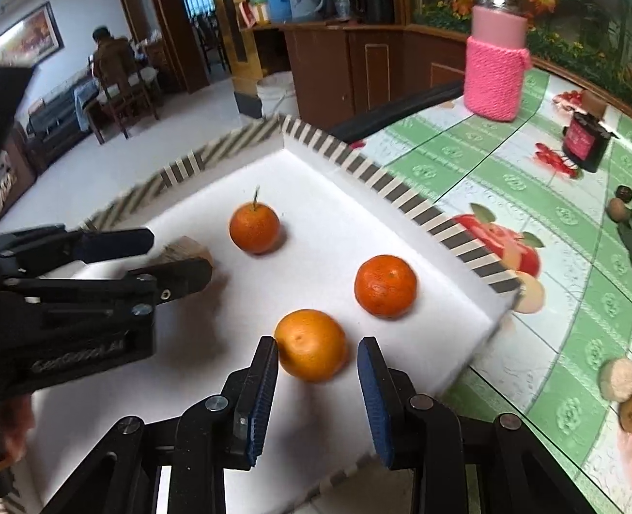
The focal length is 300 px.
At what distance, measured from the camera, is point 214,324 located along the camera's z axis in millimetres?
161

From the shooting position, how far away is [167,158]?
1.89 meters

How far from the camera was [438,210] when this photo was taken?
6.05 inches

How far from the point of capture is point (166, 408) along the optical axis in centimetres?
13.1

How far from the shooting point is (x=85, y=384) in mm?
138

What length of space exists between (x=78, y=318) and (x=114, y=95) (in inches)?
124.86

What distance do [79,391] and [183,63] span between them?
3.65 m

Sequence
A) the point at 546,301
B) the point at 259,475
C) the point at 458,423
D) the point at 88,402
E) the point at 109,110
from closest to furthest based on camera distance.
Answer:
1. the point at 458,423
2. the point at 259,475
3. the point at 88,402
4. the point at 546,301
5. the point at 109,110

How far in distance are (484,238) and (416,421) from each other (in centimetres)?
16.3

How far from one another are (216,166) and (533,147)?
13.23 inches

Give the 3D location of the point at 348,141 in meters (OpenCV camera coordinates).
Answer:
(0.032, -0.113, 0.278)

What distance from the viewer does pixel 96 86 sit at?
2.17 metres

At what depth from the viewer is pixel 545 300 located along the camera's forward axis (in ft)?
0.50

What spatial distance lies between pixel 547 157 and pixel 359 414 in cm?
33.0

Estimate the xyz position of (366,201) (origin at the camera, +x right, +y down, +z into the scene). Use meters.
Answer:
(0.034, -0.038, 0.199)

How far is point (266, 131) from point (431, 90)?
0.886 ft

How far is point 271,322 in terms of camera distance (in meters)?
0.16

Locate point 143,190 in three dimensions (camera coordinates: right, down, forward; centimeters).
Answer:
(-13.1, -5.2, 19.6)

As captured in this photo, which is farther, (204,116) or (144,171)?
(204,116)

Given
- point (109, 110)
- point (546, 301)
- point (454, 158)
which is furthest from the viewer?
point (109, 110)

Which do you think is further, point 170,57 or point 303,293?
point 170,57

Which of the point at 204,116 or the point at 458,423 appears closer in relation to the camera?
the point at 458,423

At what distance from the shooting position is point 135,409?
5.11 inches
